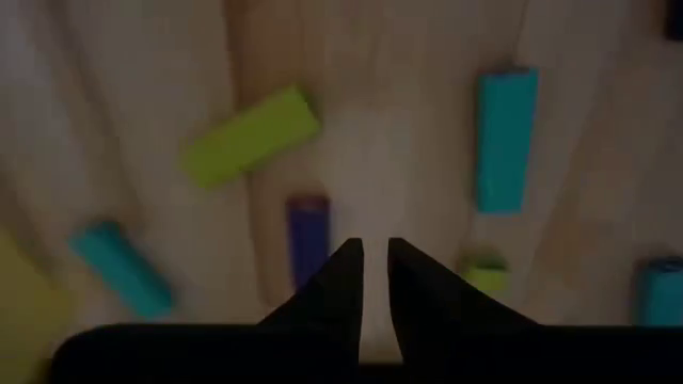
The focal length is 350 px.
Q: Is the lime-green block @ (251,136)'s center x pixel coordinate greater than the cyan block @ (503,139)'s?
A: no
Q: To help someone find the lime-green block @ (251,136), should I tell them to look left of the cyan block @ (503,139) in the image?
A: yes
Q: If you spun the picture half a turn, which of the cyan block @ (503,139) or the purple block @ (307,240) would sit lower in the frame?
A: the cyan block
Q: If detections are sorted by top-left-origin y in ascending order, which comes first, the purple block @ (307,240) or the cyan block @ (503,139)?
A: the cyan block
